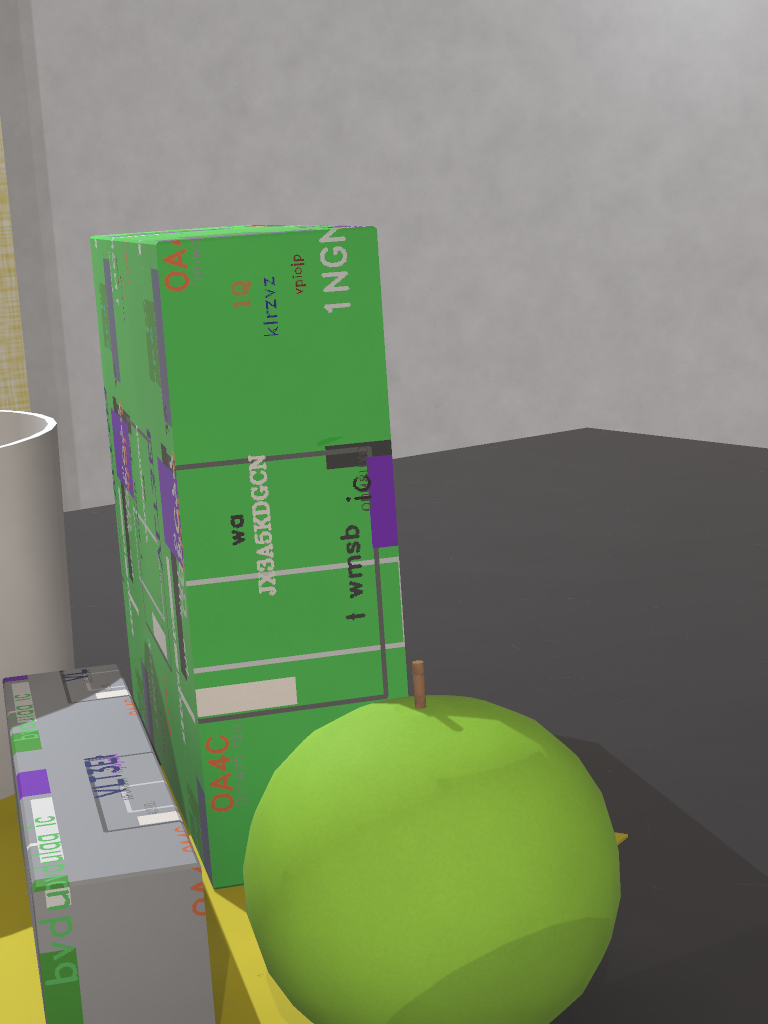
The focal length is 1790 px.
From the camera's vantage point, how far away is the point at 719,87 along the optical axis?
114.36 inches

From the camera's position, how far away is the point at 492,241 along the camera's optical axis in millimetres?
3065

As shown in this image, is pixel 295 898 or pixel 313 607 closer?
pixel 295 898

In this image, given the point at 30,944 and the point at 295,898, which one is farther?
the point at 30,944

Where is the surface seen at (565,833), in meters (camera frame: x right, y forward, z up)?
(0.038, 0.370, -0.066)

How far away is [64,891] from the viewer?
1.287ft

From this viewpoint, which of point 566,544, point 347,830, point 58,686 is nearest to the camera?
point 347,830

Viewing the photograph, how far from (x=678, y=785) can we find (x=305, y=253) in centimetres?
20.9

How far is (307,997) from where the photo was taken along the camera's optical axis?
37.4cm

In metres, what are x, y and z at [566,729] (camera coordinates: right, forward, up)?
(0.064, 0.626, -0.076)

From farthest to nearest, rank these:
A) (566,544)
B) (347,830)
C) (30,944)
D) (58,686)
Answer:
(566,544)
(58,686)
(30,944)
(347,830)

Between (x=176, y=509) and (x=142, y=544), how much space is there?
110 mm

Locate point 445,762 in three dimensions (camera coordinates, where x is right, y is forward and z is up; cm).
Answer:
(1.3, 37.0, -5.2)

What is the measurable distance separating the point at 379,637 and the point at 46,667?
16.1 cm

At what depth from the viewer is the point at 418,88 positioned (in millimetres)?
3053

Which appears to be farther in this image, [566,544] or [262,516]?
[566,544]

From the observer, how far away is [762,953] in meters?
0.44

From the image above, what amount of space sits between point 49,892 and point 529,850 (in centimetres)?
10.8

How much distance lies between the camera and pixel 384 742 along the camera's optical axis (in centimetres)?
37.7

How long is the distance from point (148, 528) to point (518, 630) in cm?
24.5

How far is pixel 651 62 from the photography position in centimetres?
292.9

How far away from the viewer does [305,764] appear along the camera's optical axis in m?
0.38

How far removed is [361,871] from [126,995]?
7.5 centimetres
